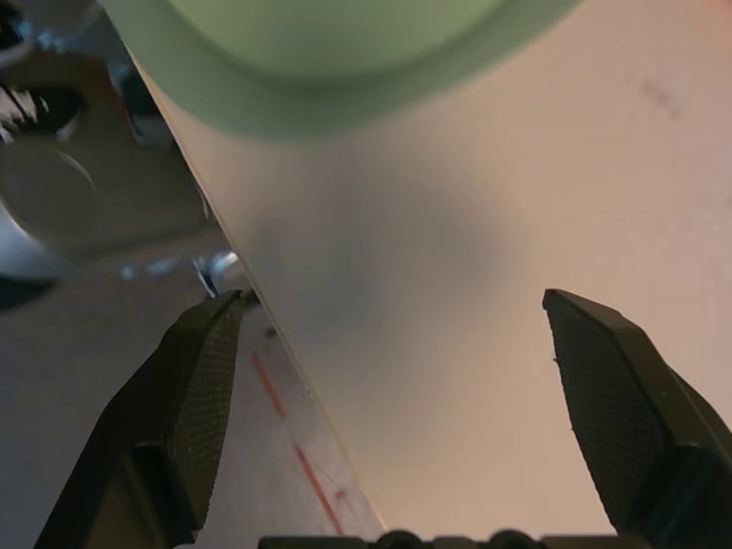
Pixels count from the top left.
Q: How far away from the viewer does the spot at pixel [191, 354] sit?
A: 9.6 centimeters, roughly.
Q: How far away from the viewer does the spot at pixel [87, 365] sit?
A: 98.7 centimeters, roughly.
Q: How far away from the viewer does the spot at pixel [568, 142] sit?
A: 19.8 centimeters, roughly.
